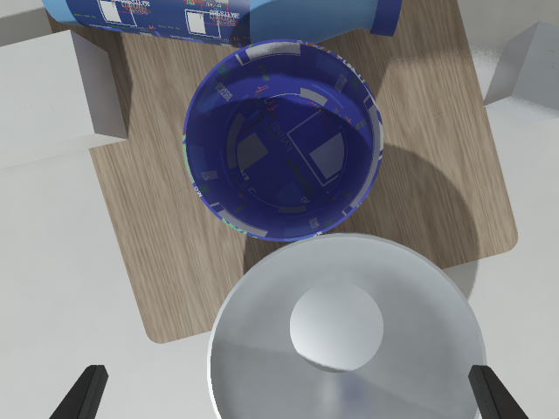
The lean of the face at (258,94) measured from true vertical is 8°.
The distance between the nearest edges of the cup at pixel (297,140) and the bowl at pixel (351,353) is 0.5 centimeters.
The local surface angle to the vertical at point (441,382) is 28°.
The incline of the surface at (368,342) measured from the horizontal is 0°.
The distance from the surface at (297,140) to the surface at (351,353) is 15.0 centimeters.
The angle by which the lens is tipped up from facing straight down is 6°.
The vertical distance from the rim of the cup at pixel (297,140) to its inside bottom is 10.1 centimeters.
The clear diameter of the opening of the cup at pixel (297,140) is 8.9 centimeters.
